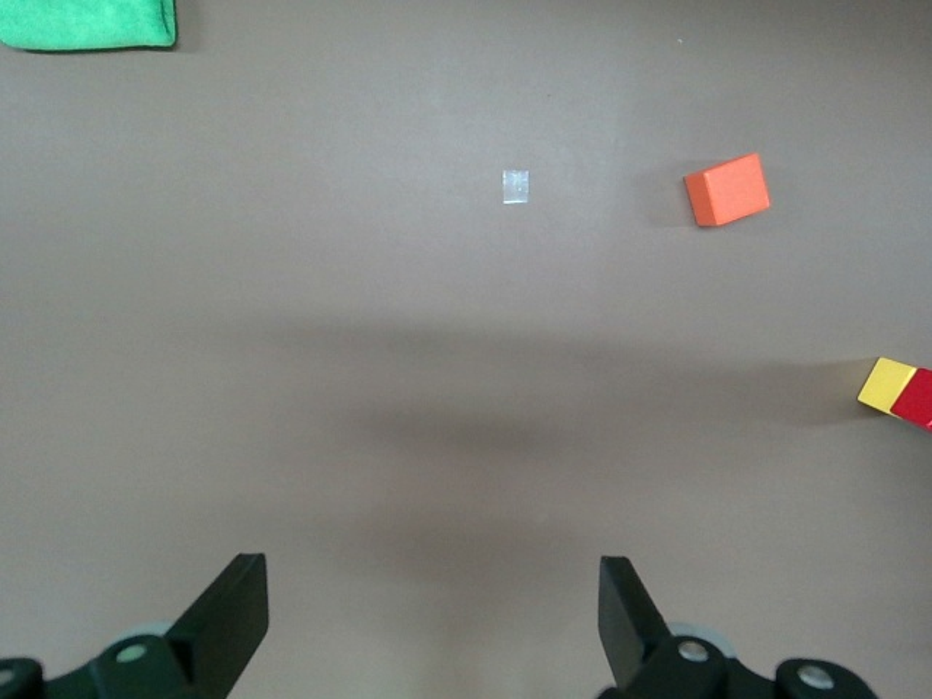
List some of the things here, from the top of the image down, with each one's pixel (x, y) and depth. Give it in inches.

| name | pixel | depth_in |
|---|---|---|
| clear tape piece | [514, 182] | 21.2 |
| orange block | [721, 194] | 19.5 |
| yellow block | [887, 380] | 21.8 |

